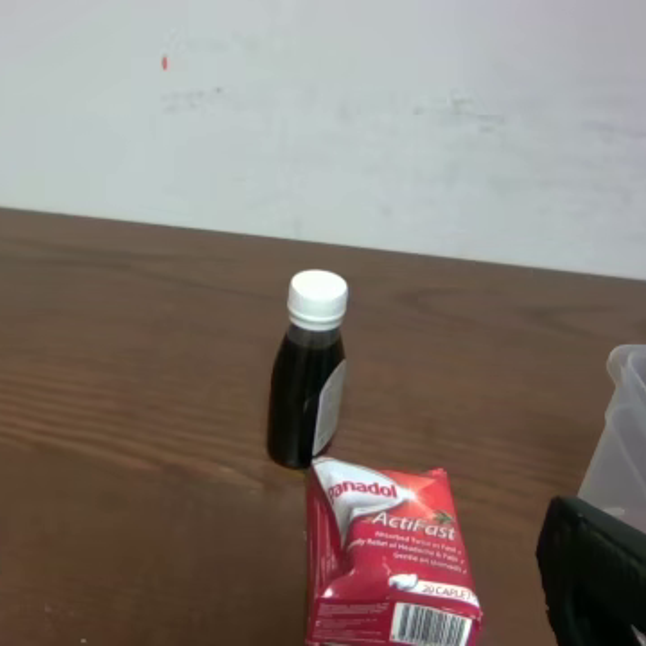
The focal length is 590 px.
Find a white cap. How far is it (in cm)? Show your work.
Pixel: (320, 293)
Edges: (317, 270), (317, 329)
Apparent size = 329 − 270 = 59 px
True size ≈ 3.1 cm
Distance = focal length × true size ÷ apparent size = 590 × 3.1 ÷ 59 = 31.0 cm
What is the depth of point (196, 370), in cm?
41.8
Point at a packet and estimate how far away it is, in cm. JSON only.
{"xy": [392, 582], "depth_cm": 23.7}
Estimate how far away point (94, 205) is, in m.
0.65
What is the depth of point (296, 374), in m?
0.31
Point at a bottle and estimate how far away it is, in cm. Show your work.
Pixel: (307, 377)
Edges: (275, 364), (342, 375)
Apparent size = √((342 − 275)² + (375 − 364)²) = 68 px
True size ≈ 3.7 cm
Distance = focal length × true size ÷ apparent size = 590 × 3.7 ÷ 68 = 32.1 cm
